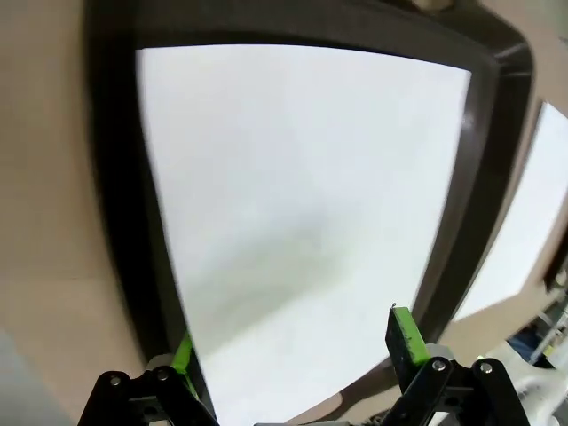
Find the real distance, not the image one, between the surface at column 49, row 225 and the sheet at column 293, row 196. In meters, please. about 0.14m
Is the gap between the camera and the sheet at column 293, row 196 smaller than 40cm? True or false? true
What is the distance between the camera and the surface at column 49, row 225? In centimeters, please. about 14cm
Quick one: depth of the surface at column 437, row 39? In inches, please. about 6in
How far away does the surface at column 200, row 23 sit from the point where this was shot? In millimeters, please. about 120mm
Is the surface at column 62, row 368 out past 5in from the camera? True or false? true
